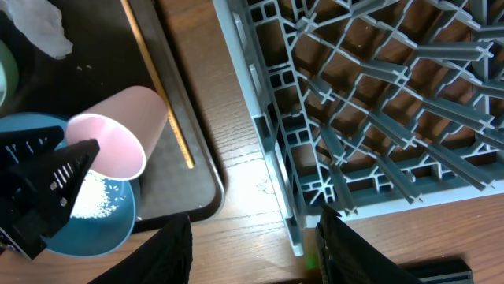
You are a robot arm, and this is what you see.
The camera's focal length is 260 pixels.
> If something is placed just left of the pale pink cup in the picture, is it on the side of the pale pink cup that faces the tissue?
Yes
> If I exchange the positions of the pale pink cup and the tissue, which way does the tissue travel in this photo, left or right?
Right
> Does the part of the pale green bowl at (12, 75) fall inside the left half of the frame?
Yes
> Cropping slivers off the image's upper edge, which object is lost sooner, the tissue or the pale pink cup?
The tissue
